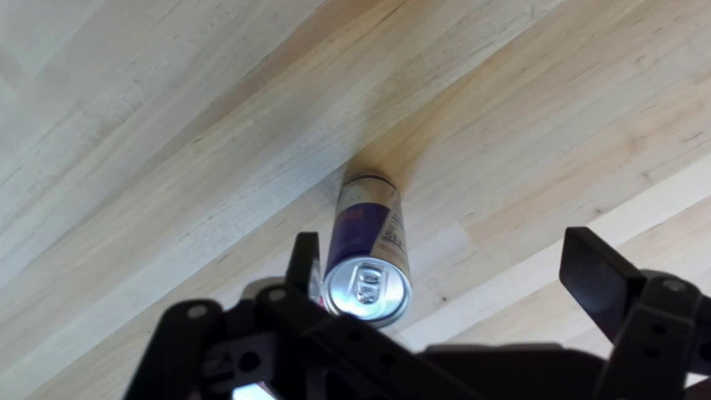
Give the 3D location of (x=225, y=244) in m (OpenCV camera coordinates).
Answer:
(-0.117, 0.040, 0.409)

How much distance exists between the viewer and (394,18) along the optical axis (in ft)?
1.067

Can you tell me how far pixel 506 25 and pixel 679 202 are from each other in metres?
0.209

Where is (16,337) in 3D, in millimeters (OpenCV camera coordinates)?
(-349, 142, 468)

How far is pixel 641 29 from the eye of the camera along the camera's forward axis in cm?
32.1

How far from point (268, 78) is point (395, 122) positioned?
0.104m

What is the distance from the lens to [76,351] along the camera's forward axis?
47.2 centimetres

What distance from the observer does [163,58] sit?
1.129ft

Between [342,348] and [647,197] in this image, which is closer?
[342,348]

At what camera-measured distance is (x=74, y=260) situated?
42.4cm

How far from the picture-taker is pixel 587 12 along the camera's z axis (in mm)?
317

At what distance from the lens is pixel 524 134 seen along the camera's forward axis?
1.166 feet

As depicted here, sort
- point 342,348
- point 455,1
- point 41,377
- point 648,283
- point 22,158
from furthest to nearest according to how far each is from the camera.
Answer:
point 41,377 → point 22,158 → point 455,1 → point 648,283 → point 342,348

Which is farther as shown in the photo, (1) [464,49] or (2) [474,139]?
(2) [474,139]

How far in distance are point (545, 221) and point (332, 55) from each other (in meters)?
0.225

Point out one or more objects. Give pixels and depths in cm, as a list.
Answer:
- can (365, 243): 26.4 cm

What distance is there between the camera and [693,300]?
106 millimetres

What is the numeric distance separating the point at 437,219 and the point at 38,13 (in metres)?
0.348
